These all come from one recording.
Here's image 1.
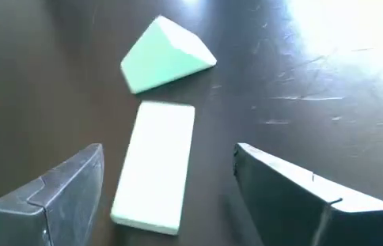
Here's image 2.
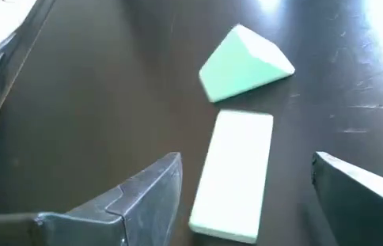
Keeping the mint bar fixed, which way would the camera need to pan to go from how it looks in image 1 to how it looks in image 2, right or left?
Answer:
left
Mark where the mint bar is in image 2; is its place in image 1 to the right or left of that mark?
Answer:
left
